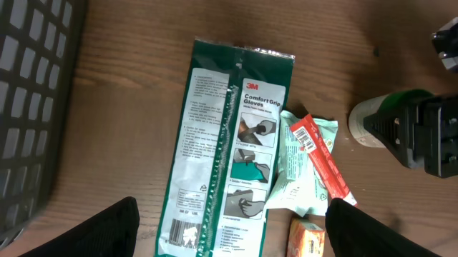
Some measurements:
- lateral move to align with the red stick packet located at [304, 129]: right 9.0 centimeters
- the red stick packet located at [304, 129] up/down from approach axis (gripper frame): down 5.4 centimeters
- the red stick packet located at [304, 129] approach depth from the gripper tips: 18.5 centimeters
